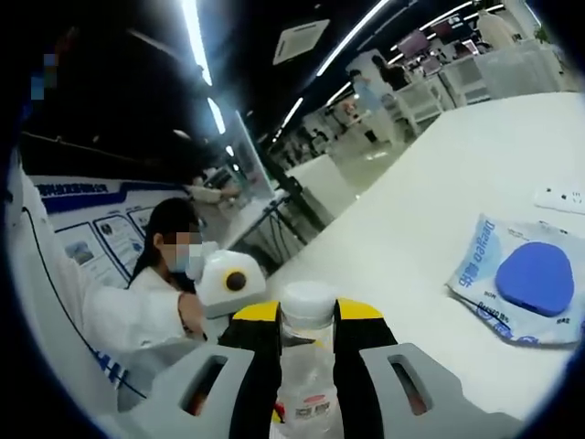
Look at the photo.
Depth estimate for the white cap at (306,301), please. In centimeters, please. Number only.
10
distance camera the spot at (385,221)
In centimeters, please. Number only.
36
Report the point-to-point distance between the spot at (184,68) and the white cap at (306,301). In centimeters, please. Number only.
278
